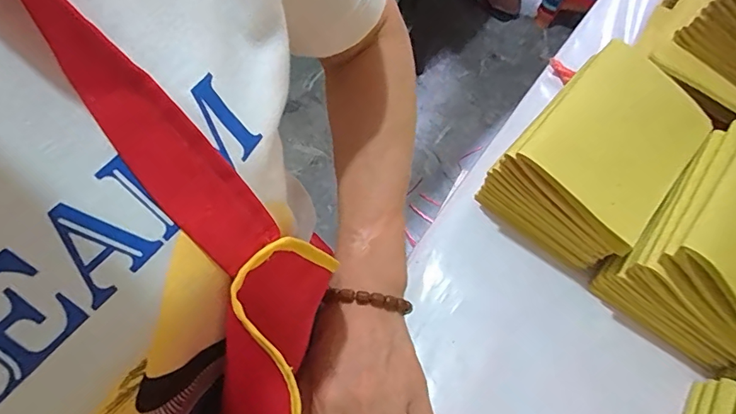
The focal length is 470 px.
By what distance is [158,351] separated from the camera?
0.508ft

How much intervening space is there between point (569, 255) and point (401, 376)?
0.224m

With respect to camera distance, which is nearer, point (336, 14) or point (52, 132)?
point (52, 132)

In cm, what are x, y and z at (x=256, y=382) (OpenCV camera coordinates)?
(-4.5, 7.2, 19.0)

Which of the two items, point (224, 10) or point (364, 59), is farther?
point (364, 59)

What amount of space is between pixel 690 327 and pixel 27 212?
444 millimetres

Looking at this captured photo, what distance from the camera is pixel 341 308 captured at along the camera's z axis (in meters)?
0.300

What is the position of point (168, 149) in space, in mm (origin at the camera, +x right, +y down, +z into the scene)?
(-61, -18, 144)

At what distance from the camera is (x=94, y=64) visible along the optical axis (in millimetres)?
129

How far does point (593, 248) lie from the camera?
0.392m

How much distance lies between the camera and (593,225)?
37.1cm

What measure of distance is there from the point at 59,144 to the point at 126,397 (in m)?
0.082

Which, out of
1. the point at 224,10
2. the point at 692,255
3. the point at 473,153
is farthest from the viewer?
the point at 473,153

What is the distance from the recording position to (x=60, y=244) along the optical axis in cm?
13.4

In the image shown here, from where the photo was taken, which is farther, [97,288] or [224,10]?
[224,10]

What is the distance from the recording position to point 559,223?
40.1cm

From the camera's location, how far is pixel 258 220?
16.6cm

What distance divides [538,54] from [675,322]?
1635mm

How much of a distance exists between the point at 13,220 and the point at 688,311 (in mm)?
427

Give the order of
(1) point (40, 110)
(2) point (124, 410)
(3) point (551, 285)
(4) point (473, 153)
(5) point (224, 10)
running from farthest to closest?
(4) point (473, 153) → (3) point (551, 285) → (5) point (224, 10) → (2) point (124, 410) → (1) point (40, 110)

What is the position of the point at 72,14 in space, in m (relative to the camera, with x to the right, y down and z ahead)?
(-0.074, -0.049, 0.119)

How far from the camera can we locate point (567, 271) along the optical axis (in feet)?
1.424

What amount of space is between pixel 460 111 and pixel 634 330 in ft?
4.316
